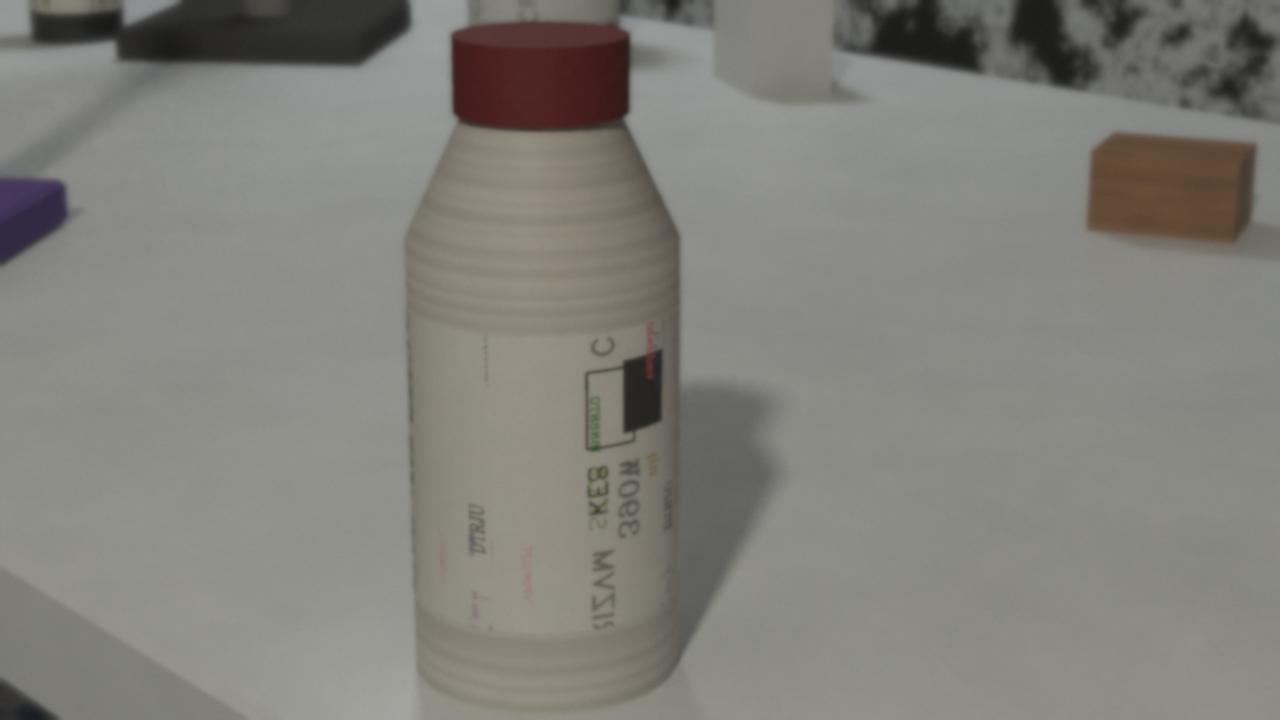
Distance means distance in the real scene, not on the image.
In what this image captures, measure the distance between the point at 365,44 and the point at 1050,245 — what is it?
0.431 metres

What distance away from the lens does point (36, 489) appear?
494mm

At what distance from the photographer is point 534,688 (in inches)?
15.19

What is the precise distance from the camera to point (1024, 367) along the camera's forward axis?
583 mm

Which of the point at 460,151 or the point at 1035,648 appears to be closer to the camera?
the point at 460,151

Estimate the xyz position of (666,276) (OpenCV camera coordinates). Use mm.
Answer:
(4, -14, 378)

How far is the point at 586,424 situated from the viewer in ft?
1.225

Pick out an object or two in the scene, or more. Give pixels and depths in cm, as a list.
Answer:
- bottle (543,383): 37.0 cm

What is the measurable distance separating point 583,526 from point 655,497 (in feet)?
0.050

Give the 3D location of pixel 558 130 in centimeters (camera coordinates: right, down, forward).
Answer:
(-1.3, -3.7, 36.8)

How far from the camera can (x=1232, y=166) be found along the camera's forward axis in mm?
704

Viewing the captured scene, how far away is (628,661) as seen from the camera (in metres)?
0.390

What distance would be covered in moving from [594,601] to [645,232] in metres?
0.063

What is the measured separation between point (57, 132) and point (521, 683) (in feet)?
1.815

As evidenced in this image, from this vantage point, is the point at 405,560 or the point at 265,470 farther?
the point at 265,470

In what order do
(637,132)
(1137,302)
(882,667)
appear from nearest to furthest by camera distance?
1. (882,667)
2. (1137,302)
3. (637,132)

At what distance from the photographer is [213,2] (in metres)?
1.121

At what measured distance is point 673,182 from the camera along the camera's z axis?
0.795 m
